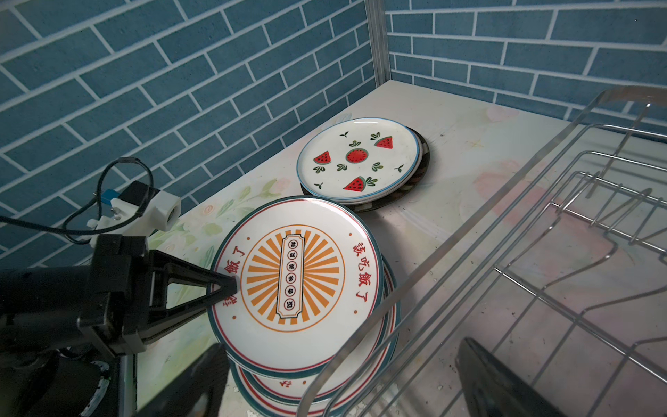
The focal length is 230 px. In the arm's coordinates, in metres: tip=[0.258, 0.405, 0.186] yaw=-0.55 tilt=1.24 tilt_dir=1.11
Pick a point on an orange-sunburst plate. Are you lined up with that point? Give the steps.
Orange-sunburst plate: at (294, 275)
Where the gripper would land if lowered vertically: (386, 412)
Gap right in the picture ≈ -0.078 m
Gap up in the picture ≈ 0.110 m
Picture right, in the arm's axes = (cos(yaw), sin(yaw)) = (cos(-0.55), sin(-0.55)) = (0.853, -0.523)
Picture up, in the arm's axes = (-sin(yaw), cos(yaw)) = (0.523, 0.853)
Move = gap right × picture right + gap up × picture up = -0.078 × (0.853, -0.523) + 0.110 × (0.523, 0.853) = (-0.009, 0.135) m
New position = tip + move = (0.258, 0.405) + (-0.009, 0.135) = (0.249, 0.540) m
Length of the move = √((-0.009)² + 0.135²) = 0.135 m
Lined up (within 0.02 m)? 0.135 ≥ 0.02, so no
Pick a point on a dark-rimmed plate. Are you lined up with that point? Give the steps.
Dark-rimmed plate: at (424, 155)
Where the gripper would land if lowered vertically: (386, 412)
Gap right in the picture ≈ 0.110 m
Gap up in the picture ≈ 0.300 m
Picture right, in the arm's axes = (cos(yaw), sin(yaw)) = (cos(-0.55), sin(-0.55)) = (0.853, -0.523)
Picture up, in the arm's axes = (-sin(yaw), cos(yaw)) = (0.523, 0.853)
Move = gap right × picture right + gap up × picture up = 0.110 × (0.853, -0.523) + 0.300 × (0.523, 0.853) = (0.251, 0.198) m
New position = tip + move = (0.258, 0.405) + (0.251, 0.198) = (0.509, 0.603) m
Length of the move = √(0.251² + 0.198²) = 0.320 m
Lined up (within 0.02 m)? 0.320 ≥ 0.02, so no
